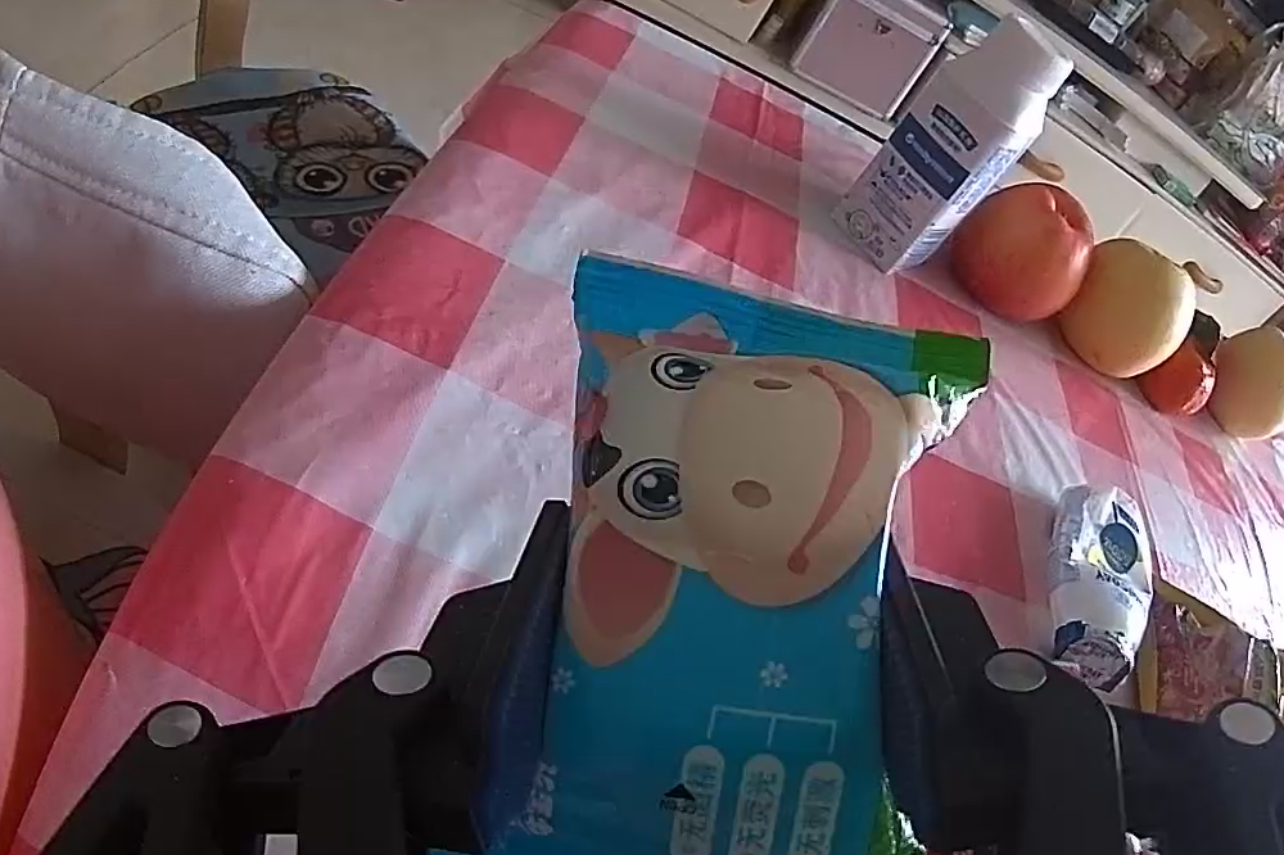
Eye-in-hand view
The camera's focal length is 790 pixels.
- To sit in the horizontal centre of the image, should the apple seen at (1025, 243) move right or left? Answer in JSON.
- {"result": "left"}
- The blue snack bag seen at (711, 810) is where the white bottle seen at (975, 109) has to end up. Which way does it move, left or right? Answer in JSON.
- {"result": "left"}
- Would the robot find the white bottle seen at (975, 109) too wide for its fingers, which open to 40 mm? Answer in JSON.
- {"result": true}
